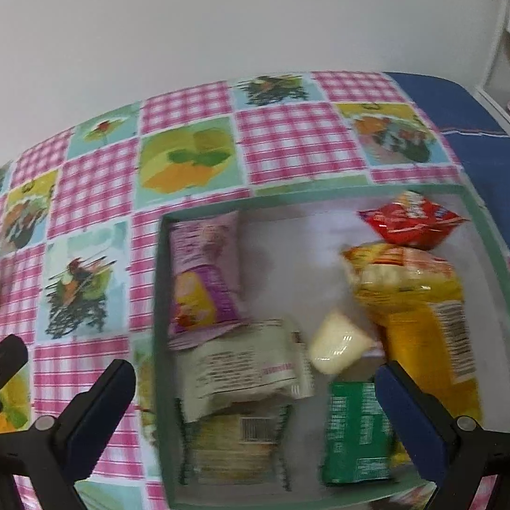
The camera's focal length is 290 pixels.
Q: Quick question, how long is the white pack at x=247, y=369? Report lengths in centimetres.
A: About 9.1 cm.
